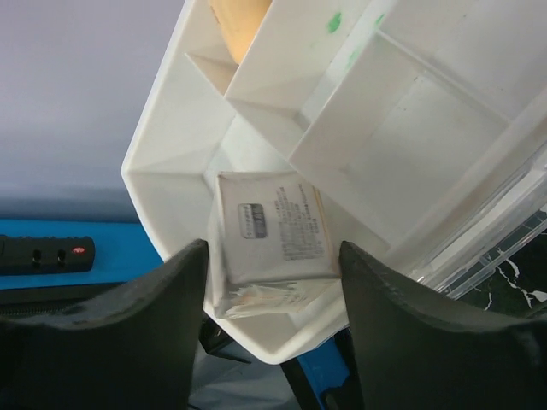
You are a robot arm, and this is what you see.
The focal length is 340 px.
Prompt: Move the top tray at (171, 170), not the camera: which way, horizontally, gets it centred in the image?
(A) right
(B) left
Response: (A)

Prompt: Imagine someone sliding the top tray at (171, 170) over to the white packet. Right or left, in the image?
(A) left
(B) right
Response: (B)

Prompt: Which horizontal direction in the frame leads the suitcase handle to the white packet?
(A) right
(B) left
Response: (A)

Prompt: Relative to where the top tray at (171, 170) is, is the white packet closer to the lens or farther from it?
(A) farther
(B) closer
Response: (B)

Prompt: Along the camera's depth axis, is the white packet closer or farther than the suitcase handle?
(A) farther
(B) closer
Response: (B)

